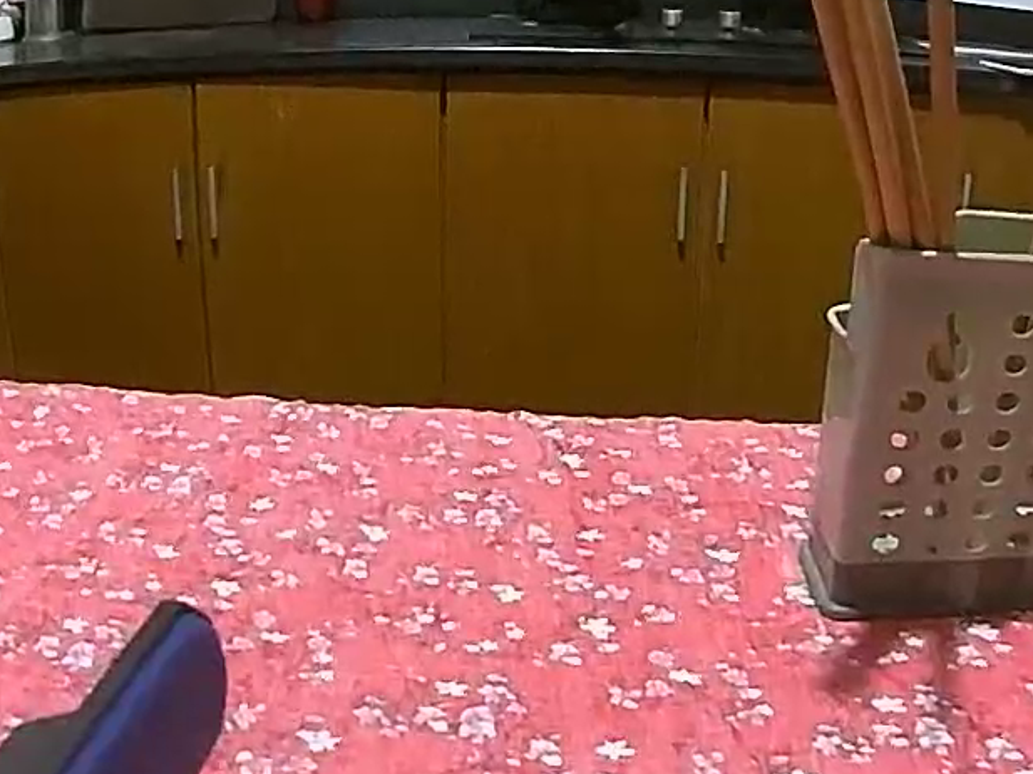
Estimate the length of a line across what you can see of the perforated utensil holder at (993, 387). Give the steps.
True size: about 15.8 cm
Edge pixels: (975, 614), (1026, 216)
Apparent size = sqrt((1026 - 975)^2 + (614 - 216)^2) = 401 px
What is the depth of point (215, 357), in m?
1.529
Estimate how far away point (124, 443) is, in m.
0.466
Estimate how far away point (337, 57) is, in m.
1.404
